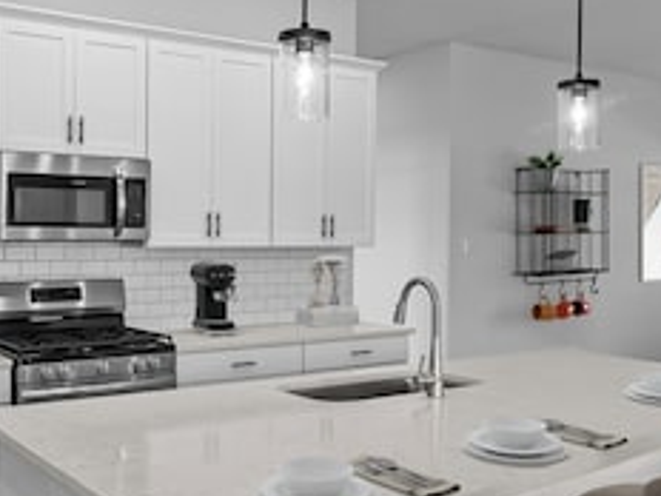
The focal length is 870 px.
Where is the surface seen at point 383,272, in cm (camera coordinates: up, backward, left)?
(-19, -711, -42)

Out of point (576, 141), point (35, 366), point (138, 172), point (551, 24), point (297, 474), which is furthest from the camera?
point (551, 24)

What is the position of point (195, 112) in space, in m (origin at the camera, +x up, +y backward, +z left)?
(0.70, -4.40, 0.70)

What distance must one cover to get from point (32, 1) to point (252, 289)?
1.95 m

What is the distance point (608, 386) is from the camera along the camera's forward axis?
306 centimetres

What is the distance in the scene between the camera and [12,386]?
3.55 metres

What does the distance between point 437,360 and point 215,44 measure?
94.1 inches

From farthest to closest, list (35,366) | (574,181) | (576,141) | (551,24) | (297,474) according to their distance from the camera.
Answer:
(574,181)
(551,24)
(35,366)
(576,141)
(297,474)

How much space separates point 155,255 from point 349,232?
3.81 feet

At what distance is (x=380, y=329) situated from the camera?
4.91 meters

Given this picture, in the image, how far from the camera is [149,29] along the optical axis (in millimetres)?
4181

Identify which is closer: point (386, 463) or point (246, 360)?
point (386, 463)

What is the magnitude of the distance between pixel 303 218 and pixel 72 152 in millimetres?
1376

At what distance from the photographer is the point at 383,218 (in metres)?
7.20

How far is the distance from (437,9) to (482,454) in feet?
13.7

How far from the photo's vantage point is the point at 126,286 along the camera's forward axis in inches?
176

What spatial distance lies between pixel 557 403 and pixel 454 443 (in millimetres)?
641

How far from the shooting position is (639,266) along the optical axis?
8288mm

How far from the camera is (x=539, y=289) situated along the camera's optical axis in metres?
7.34

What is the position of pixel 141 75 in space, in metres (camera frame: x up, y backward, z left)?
(0.85, -4.20, 0.94)

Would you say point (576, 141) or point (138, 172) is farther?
point (138, 172)

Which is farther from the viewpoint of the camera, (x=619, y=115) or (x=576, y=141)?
(x=619, y=115)

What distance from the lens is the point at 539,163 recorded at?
7074 mm
